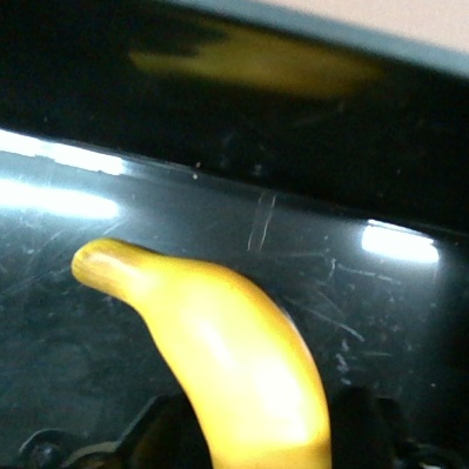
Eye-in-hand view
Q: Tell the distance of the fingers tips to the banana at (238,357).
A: 6.8cm, roughly.
